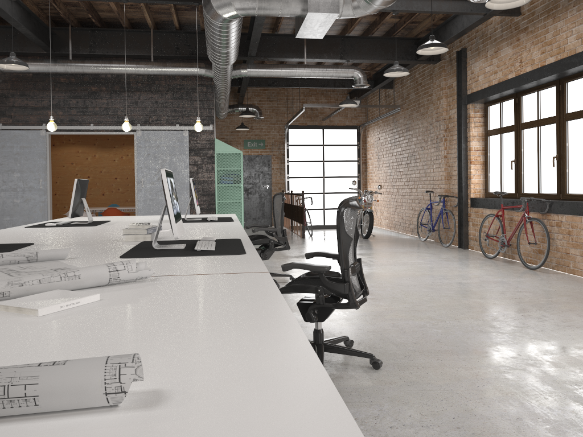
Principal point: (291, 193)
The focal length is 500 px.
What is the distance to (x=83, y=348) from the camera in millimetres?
1180

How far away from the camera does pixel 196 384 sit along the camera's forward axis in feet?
3.13

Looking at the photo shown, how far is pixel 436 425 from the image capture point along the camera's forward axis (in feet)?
7.87

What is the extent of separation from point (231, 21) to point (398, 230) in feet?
26.5

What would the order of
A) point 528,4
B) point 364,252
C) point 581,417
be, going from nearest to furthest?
point 581,417 < point 528,4 < point 364,252

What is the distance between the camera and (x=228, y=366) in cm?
105

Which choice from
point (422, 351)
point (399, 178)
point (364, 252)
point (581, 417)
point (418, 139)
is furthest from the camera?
point (399, 178)

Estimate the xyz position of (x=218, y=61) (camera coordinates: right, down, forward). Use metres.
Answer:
(-1.07, -1.95, 7.44)

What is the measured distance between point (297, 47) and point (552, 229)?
547 centimetres

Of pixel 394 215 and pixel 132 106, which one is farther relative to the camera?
pixel 394 215

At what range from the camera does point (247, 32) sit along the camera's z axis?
9.99 metres

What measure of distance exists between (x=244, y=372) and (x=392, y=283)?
5.13 m

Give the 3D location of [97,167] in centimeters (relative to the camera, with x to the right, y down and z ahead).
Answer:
(-542, -71, 1411)

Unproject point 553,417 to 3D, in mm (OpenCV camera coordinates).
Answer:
(1280, 1096, 2462)

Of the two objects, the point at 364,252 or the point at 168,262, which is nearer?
the point at 168,262

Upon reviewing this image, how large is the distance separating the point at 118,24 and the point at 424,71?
622 centimetres

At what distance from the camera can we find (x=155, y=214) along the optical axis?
30.9ft

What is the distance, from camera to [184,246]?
3.13m

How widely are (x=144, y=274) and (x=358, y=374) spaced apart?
164cm

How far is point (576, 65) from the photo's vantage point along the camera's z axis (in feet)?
20.2

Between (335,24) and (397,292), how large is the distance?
19.7 feet

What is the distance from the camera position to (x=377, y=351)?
3.47 m

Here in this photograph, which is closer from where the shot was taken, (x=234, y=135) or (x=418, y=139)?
(x=418, y=139)
